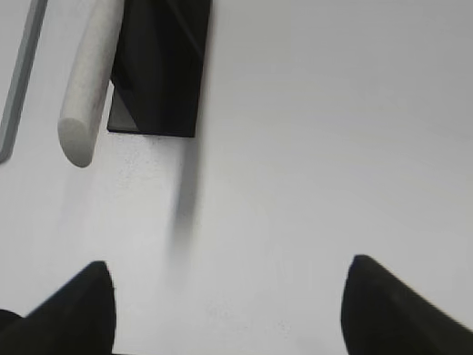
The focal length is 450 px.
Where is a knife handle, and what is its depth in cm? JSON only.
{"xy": [89, 77], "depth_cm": 24.7}
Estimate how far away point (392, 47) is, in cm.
41.3
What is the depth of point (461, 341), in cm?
7.8
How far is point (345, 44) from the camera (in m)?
0.416
